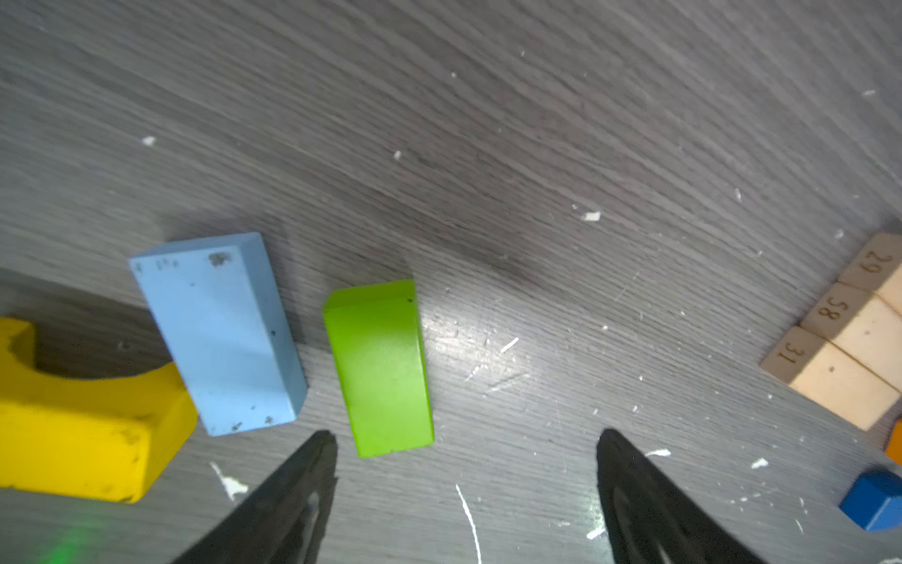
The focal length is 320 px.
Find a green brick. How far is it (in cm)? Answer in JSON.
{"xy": [371, 316], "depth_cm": 10.1}
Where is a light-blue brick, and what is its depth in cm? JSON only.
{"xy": [205, 280], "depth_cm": 8.8}
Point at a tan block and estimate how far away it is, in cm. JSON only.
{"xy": [806, 361], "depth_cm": 14.4}
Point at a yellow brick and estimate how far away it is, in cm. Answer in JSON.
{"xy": [92, 437], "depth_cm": 8.4}
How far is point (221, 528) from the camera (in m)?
0.07
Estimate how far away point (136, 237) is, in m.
0.10
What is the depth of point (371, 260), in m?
0.11
